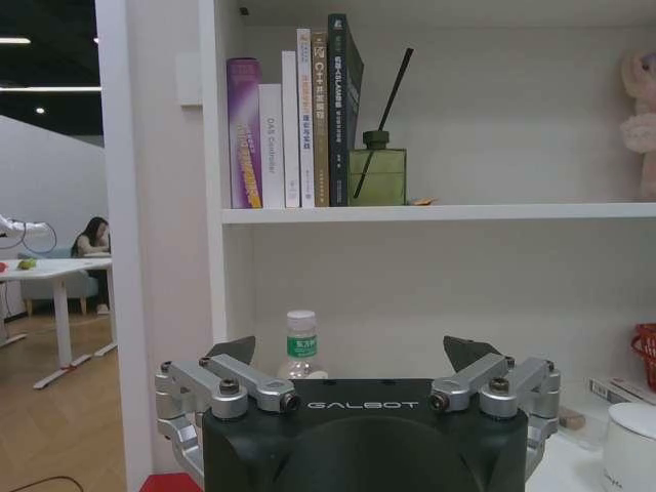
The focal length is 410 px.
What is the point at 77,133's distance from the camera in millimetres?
5094

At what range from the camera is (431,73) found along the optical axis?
715 millimetres

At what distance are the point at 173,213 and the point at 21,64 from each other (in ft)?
18.874

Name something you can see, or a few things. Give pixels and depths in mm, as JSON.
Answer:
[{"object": "white-capped bottle", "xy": [300, 344], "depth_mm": 531}]

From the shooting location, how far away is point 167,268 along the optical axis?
0.739m

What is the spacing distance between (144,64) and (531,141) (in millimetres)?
707

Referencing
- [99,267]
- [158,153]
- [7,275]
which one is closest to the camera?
[158,153]

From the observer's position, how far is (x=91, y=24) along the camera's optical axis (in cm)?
464.8

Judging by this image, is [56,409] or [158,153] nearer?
[158,153]

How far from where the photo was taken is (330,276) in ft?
2.437

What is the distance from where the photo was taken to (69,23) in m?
4.688

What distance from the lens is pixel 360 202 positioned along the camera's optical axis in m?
0.618

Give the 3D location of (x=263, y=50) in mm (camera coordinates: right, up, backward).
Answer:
(-114, 348, -697)

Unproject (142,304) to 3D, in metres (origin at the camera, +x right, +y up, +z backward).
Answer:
(-0.342, -0.098, -0.737)

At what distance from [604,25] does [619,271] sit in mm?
444

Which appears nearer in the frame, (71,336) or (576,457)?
(576,457)

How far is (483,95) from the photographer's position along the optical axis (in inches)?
28.47

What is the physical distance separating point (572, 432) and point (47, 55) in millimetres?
6404
